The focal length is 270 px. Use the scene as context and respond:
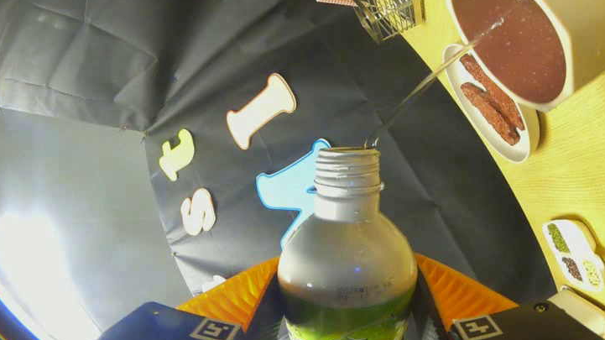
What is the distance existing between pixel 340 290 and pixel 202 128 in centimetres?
105.3

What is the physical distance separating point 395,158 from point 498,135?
0.300 metres

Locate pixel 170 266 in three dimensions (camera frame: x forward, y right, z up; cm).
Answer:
(121.9, -69.2, -57.0)

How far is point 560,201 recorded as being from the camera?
241mm

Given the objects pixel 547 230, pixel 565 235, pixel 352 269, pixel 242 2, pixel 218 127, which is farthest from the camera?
pixel 218 127

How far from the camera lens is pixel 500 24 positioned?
0.085 metres

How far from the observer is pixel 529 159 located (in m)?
0.283

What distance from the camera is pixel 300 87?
78.6 centimetres

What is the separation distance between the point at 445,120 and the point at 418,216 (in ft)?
0.867

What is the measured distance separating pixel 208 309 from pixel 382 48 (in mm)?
755

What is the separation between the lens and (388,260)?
3.93 inches

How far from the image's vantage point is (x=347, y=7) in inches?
28.26

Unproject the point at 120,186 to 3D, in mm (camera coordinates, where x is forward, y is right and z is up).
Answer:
(1215, -965, -123)

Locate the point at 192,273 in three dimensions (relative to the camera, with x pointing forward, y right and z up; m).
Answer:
(1.055, -0.492, -0.515)

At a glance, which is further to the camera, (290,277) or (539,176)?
(539,176)

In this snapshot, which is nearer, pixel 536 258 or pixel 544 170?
pixel 544 170

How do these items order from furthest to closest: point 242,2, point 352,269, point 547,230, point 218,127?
point 218,127 > point 242,2 > point 547,230 > point 352,269

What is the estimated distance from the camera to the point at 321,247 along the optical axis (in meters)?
0.104

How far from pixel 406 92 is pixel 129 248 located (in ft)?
4.618

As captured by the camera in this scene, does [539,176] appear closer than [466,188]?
Yes

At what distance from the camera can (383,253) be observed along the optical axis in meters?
0.100

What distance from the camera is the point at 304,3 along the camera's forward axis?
29.54 inches

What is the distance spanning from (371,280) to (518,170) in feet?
1.336
